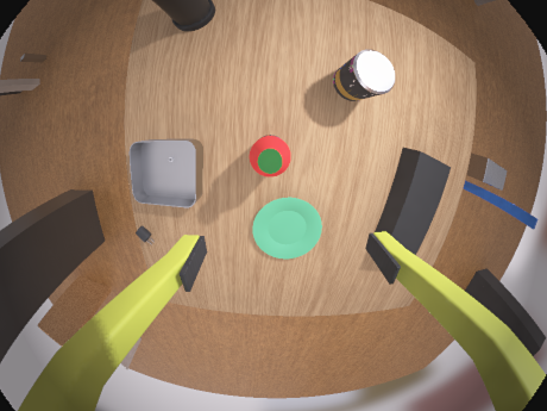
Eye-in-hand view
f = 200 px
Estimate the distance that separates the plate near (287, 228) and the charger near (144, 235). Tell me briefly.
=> Somewhere around 34.3 centimetres.
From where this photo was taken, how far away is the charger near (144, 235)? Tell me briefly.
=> About 40.9 centimetres from the camera.
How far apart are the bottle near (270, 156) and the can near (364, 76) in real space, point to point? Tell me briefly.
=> Estimated: 18.5 centimetres.
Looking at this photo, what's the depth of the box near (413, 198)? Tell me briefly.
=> Depth: 34.1 centimetres.
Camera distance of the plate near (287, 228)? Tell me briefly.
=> Maybe 42.8 centimetres.
